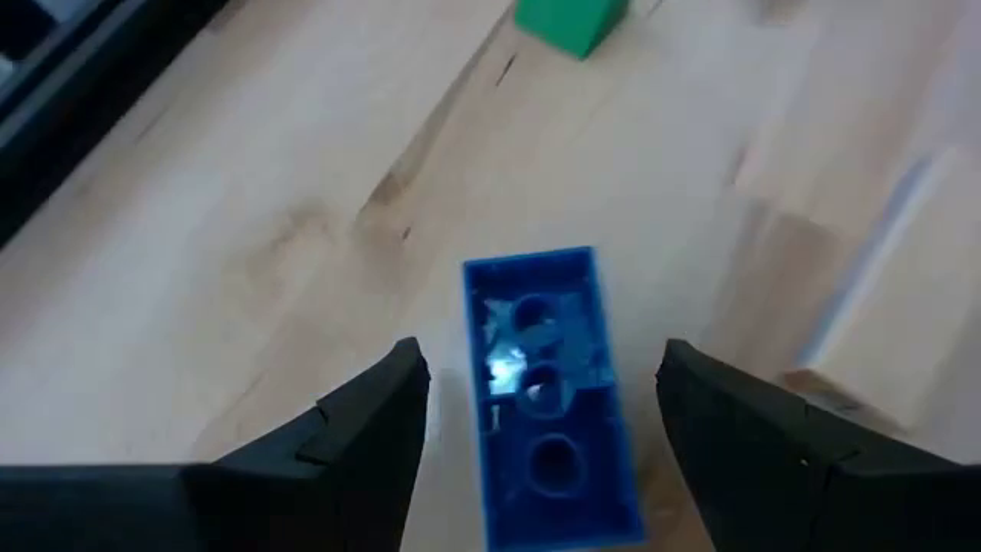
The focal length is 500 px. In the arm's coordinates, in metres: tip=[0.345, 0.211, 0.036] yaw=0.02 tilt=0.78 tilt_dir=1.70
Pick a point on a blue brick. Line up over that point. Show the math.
Blue brick: at (546, 390)
Going straight down, the gripper lands at: (541, 370)
Error right in the image ≈ 0.001 m
Error up in the image ≈ -0.004 m
Image right, in the arm's axes = (cos(yaw), sin(yaw)) = (cos(0.02), sin(0.02)) = (1.000, 0.020)
Image up, in the arm's axes = (-sin(yaw), cos(yaw)) = (-0.020, 1.000)
Move = error right · image right + error up · image up = 0.001 · (1.000, 0.020) + (-0.004) · (-0.020, 1.000) = (0.001, -0.004) m
Target = tip + move = (0.345, 0.211) + (0.001, -0.004) = (0.346, 0.207) m
Distance to move = √(0.001² + (-0.004)²) = 0.004 m
Lined up to begin with (within 0.02 m)? 0.004 < 0.02, so yes
